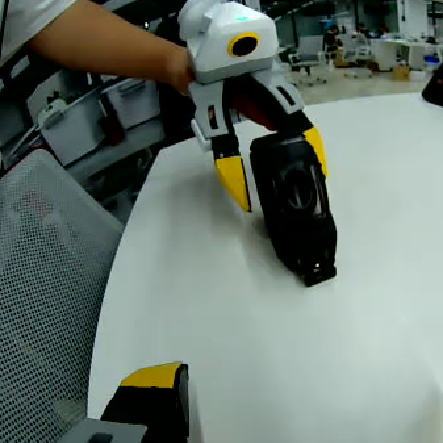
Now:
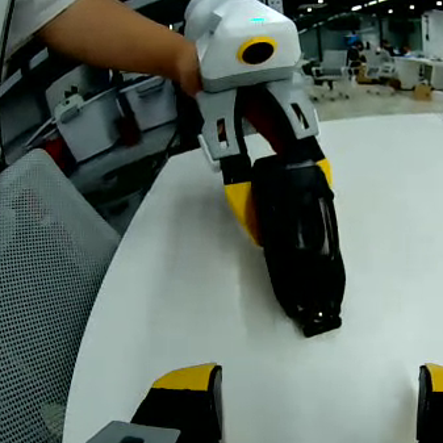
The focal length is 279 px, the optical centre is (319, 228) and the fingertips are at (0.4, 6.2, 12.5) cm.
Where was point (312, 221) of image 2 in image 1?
[305, 187]
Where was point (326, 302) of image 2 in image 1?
[322, 253]
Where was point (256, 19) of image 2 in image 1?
[241, 17]
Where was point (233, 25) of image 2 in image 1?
[222, 25]
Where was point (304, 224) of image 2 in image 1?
[299, 188]
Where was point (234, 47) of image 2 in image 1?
[224, 43]
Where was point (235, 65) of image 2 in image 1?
[226, 57]
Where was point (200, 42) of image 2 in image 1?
[192, 42]
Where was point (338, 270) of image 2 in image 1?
[330, 226]
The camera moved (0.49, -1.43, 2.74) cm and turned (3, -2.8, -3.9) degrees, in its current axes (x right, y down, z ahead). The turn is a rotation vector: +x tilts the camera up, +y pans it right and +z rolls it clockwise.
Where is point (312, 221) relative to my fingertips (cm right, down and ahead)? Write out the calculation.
Same point in image 1: (305, 187)
Lens distortion: small
Corrected for the turn = (305, 187) rotated by (-3, 2.8, 3.9) degrees = (321, 201)
Disparity in y = 201 - 221 = -20 px
Pixels from centre = 201 - 228 = -27 px
Depth = (focal length * move down - pixels from centre * move ahead) / disparity = (279 * (-1.43) - (-27) * 2.74) / (-20) = (-398.97 - (-73.98)) / (-20) = -324.99 / (-20) = 16.2 cm
Right of the camera = (x - centre x) * depth / focal length = (312 - 319) * 16.2 / 279 = -0.4 cm
Down from the camera = (y - centre y) * depth / focal length = (221 - 228) * 16.2 / 279 = -0.4 cm
From the fingertips = (right, down, depth) - fingertips = (-0.4, -0.4, 16.2) - (0.4, 6.2, 12.5) = (-0.8, -6.6, 3.7) cm
Between the fingers? no
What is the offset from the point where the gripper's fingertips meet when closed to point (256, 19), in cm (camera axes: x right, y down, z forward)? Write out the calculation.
Same point in image 1: (241, 17)
Lens distortion: too large to triangulate
Depth by eye ~ 14.0 cm
Right of the camera ~ -4.1 cm
Down from the camera ~ -13.6 cm
From the fingertips = (right, down, depth) - fingertips = (-4.1, -13.6, 14.0) - (0.4, 6.2, 12.5) = (-4.5, -19.8, 1.5) cm
Between the fingers? no
